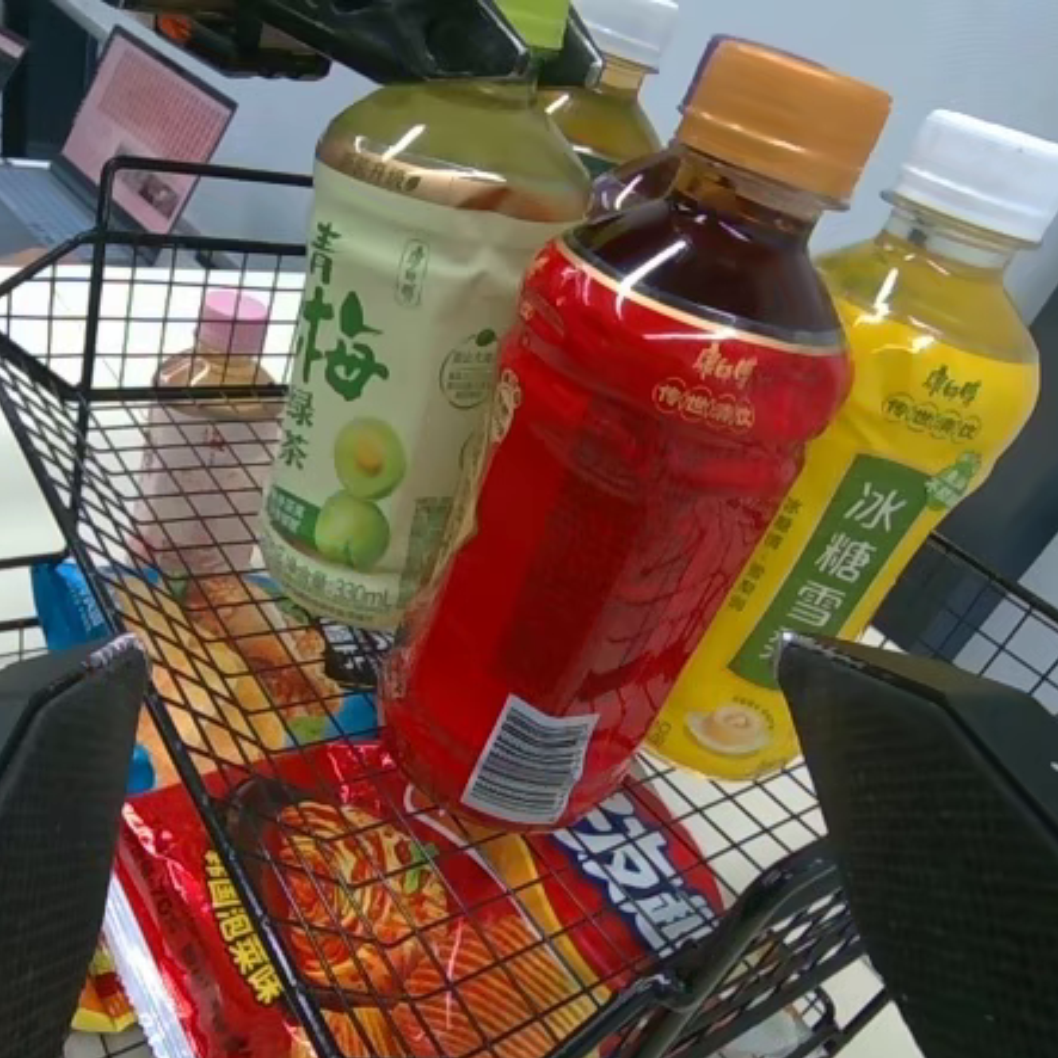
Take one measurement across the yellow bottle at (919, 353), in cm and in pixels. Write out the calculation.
Actual size: about 14.3 cm
Edges: (768, 771), (1001, 127)
Apparent size = sqrt((1001 - 768)^2 + (771 - 127)^2) = 685 px
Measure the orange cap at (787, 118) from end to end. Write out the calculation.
Actual size: about 2.8 cm
Edges: (697, 85), (869, 148)
Apparent size = sqrt((869 - 697)^2 + (148 - 85)^2) = 183 px
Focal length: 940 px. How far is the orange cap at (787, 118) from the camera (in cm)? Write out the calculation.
Distance from the camera = focal length * actual size / apparent size = 940 * 2.8 / 183 = 14.4 cm
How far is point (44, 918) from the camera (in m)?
0.074
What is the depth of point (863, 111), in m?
0.139
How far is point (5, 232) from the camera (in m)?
1.075
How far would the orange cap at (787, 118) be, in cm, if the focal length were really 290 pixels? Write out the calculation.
Distance from the camera = focal length * actual size / apparent size = 290 * 2.8 / 183 = 4.4 cm
